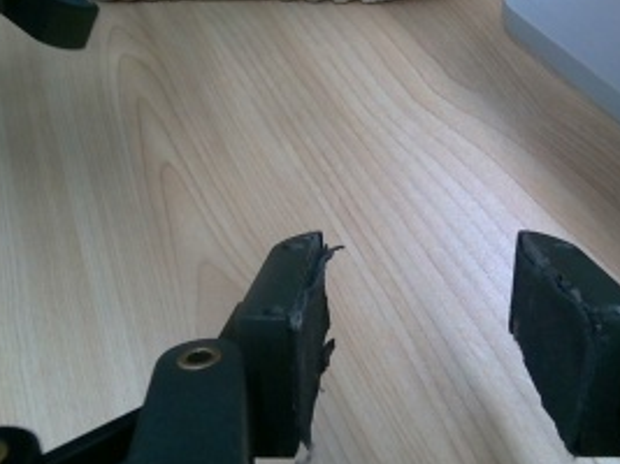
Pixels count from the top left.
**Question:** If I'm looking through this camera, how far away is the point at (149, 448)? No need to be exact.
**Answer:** 6 cm.

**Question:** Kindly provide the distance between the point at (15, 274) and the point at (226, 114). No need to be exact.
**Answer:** 11 cm.

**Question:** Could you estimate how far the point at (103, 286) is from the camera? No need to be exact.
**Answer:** 22 cm.

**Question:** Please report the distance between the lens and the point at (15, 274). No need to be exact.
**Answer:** 23 cm.

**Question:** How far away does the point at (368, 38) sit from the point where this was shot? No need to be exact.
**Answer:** 24 cm.

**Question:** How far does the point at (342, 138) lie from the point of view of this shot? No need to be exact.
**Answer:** 21 cm.

